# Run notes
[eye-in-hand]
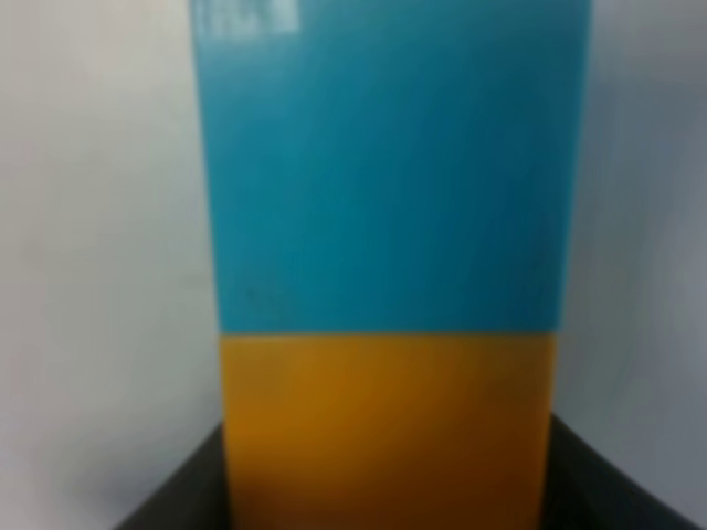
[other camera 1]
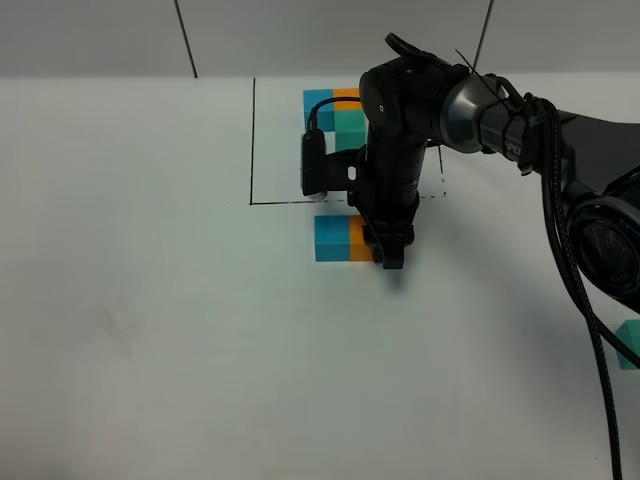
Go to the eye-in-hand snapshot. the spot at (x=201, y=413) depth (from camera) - 0.124 metres
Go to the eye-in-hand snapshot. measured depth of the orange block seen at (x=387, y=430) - 0.083 metres
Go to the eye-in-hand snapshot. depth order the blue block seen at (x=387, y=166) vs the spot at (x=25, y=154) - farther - the spot at (x=25, y=154)
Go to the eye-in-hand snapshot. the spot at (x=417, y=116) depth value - 0.071 metres
